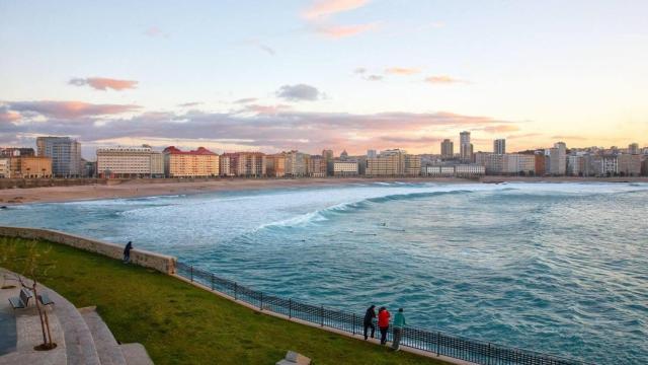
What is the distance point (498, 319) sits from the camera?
19.6 meters

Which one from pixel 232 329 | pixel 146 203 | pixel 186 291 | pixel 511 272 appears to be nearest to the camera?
pixel 232 329

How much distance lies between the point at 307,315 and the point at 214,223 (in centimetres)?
3316

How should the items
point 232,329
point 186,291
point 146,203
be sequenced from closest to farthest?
point 232,329 → point 186,291 → point 146,203

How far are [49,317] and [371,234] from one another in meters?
31.8

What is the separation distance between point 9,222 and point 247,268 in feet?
114

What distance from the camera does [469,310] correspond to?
2066 centimetres

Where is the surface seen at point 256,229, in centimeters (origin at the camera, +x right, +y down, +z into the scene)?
(-584, 408, 4375)

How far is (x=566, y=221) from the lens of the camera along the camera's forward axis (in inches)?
2174

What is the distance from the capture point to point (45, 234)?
90.3ft

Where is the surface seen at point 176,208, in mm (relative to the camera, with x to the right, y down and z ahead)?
(-19790, 3468, 67750)

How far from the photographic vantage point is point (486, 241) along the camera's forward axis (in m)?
38.9

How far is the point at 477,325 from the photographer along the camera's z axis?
18.8 m

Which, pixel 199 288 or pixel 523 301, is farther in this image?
pixel 523 301

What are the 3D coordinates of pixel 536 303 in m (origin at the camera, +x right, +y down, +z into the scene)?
(9.18, 5.24, 21.83)

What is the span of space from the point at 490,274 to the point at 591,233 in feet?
77.4

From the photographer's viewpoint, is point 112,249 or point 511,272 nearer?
point 112,249

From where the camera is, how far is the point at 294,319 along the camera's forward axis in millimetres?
15695

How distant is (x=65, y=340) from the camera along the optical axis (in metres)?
11.3

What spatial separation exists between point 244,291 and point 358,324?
4.62m

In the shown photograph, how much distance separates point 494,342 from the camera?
17344 mm

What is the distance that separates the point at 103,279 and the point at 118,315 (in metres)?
4.82

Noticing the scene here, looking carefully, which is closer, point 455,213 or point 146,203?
point 455,213
